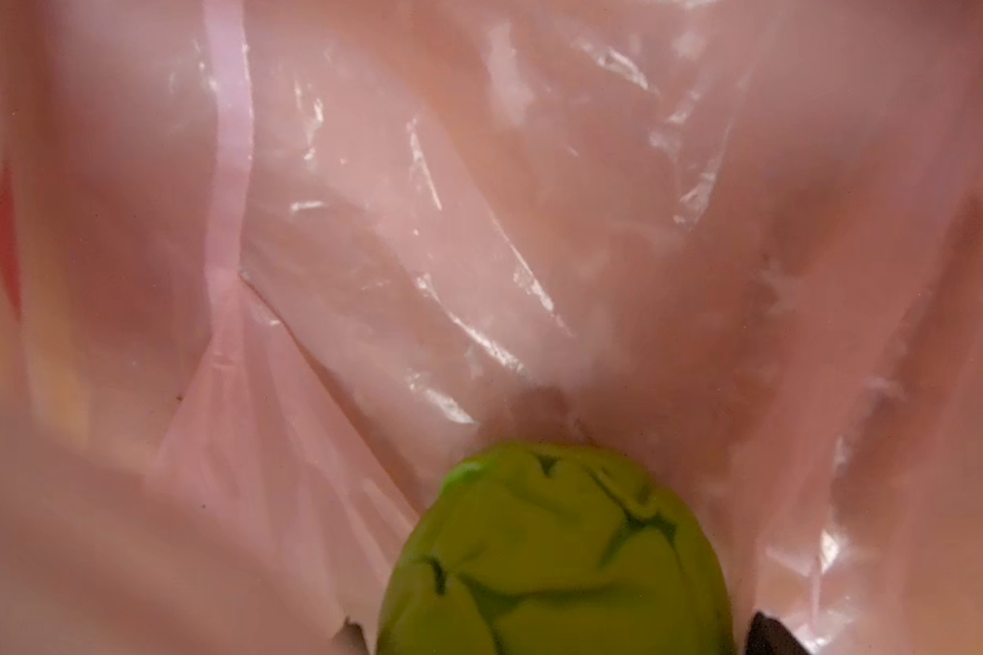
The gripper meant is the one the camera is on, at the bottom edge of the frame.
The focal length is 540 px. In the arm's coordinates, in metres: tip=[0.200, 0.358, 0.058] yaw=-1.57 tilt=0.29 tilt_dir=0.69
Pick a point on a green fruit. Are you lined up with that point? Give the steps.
Green fruit: pixel (542, 542)
Where the gripper would land: (555, 647)
Offset right in the picture ≈ -0.002 m
Offset up in the picture ≈ 0.020 m
Picture right, in the arm's axes = (cos(yaw), sin(yaw)) = (cos(-1.57), sin(-1.57)) = (0.001, -1.000)
Picture up, in the arm's axes = (-sin(yaw), cos(yaw)) = (1.000, 0.001)
Move = offset right × picture right + offset up × picture up = -0.002 × (0.001, -1.000) + 0.020 × (1.000, 0.001) = (0.020, 0.002) m
Target = tip + move = (0.200, 0.358) + (0.020, 0.002) = (0.220, 0.360) m
Distance to move = √(0.020² + 0.002²) = 0.02010 m
Lined up (within 0.02 m)? 0.02010 ≥ 0.02, so no
